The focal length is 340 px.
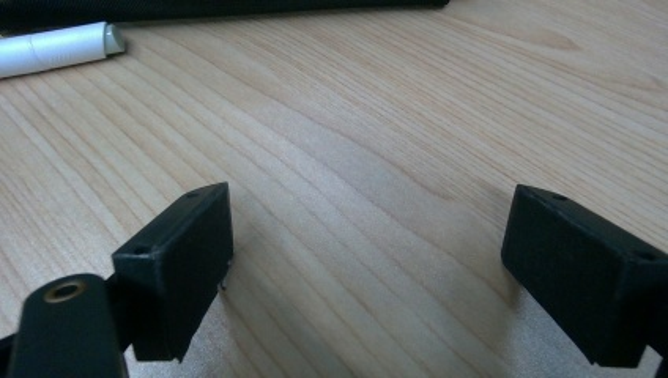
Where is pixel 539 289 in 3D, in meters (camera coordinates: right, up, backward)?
(0.047, -0.023, -0.077)

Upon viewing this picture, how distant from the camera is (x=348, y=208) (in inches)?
4.26

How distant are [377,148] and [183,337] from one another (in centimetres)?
8.1

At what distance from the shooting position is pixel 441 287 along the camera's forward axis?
0.317 feet

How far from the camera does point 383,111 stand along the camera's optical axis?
0.126m

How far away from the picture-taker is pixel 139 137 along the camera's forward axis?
0.397 feet

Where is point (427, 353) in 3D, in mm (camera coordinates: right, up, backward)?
(25, -43, -89)

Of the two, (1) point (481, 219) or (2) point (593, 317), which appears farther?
(1) point (481, 219)

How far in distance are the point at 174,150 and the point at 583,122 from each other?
147 millimetres

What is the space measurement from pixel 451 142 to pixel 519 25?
2.88 inches

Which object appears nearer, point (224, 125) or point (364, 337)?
point (364, 337)

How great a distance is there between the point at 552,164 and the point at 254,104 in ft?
0.351

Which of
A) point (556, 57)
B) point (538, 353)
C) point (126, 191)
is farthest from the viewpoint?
point (556, 57)

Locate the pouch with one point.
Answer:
(238, 8)

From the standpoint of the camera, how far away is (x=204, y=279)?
74 millimetres

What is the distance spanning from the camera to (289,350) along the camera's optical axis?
8.9 centimetres

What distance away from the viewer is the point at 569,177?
113 millimetres

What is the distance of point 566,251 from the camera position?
0.069m
